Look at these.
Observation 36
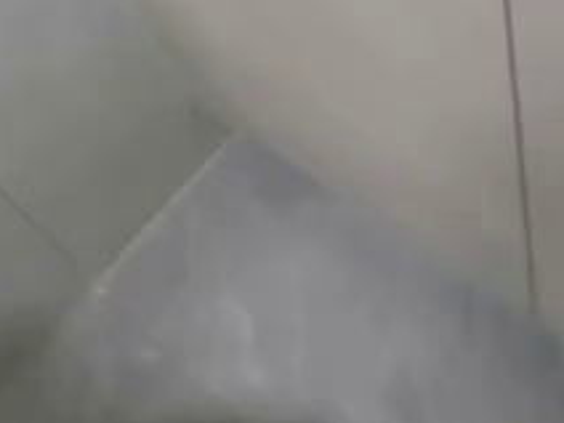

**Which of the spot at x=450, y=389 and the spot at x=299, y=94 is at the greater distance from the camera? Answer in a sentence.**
The spot at x=450, y=389 is further away.

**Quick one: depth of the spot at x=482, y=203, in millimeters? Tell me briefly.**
614 mm from the camera.

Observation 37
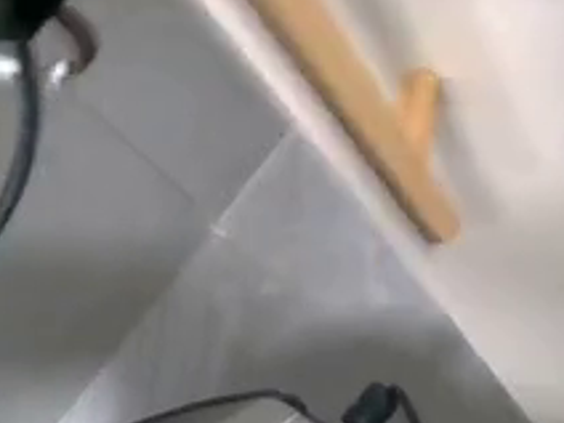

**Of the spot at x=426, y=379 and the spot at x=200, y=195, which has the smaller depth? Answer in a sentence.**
The spot at x=426, y=379 is in front.

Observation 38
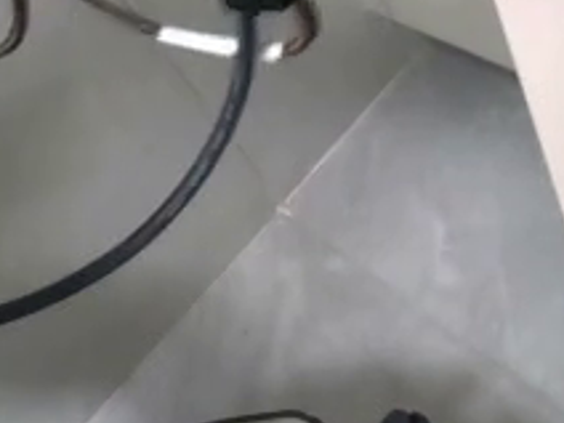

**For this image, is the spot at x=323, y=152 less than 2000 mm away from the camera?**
yep

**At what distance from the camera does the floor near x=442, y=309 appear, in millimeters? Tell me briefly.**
Maybe 878 mm.

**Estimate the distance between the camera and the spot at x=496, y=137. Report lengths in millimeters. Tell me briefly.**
Approximately 960 mm.

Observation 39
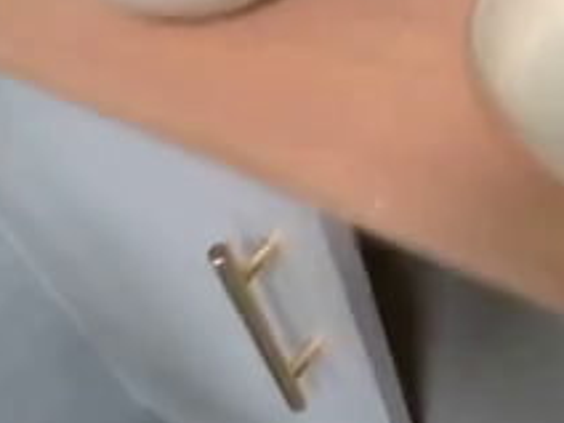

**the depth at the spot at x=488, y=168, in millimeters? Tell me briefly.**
About 272 mm from the camera.

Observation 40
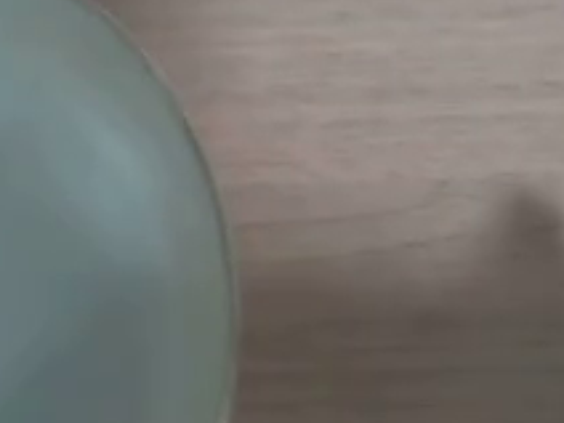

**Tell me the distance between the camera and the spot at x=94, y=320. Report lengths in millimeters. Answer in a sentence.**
The depth is 147 mm.

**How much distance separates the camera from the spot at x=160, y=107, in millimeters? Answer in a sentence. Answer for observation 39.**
Its depth is about 325 mm.

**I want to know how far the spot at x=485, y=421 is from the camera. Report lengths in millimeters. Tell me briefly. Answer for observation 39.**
606 mm or so.

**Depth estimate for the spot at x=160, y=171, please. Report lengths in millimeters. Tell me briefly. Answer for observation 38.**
Approximately 910 mm.

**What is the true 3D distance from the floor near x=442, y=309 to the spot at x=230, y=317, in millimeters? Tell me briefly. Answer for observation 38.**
Close to 249 mm.

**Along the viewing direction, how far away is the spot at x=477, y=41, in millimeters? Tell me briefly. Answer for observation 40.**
Roughly 171 mm.

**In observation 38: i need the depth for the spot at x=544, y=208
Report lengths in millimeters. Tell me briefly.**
894 mm.

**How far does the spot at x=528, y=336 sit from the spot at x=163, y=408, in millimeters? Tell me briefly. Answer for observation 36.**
Estimated: 370 mm.

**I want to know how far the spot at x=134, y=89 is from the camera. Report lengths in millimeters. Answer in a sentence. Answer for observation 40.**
It's roughly 145 mm from the lens.

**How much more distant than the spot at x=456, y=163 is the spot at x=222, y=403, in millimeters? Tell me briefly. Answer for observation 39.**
Around 469 mm, I think.

